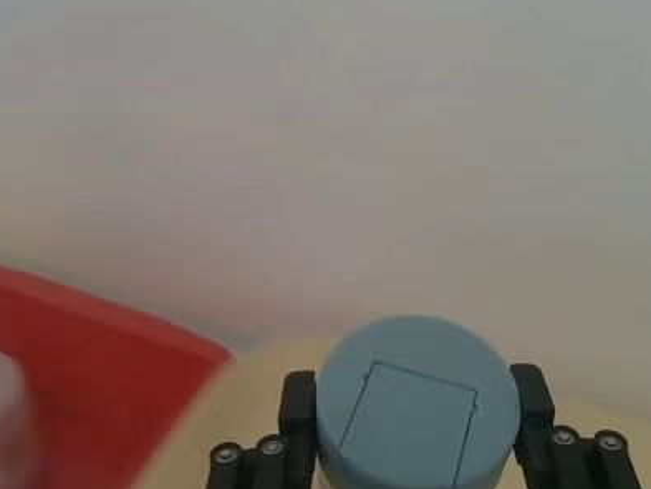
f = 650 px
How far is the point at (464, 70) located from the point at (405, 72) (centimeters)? It's about 2.5 centimeters.
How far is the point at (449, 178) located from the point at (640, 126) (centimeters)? It's about 8.1 centimeters.
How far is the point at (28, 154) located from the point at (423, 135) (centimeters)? It's about 25.2 centimeters.
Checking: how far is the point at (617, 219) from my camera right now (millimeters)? That's 262 millimeters.
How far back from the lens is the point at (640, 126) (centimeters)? 23.4 centimeters from the camera.
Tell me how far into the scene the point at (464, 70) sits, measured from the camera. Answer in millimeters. Looks like 253 millimeters.
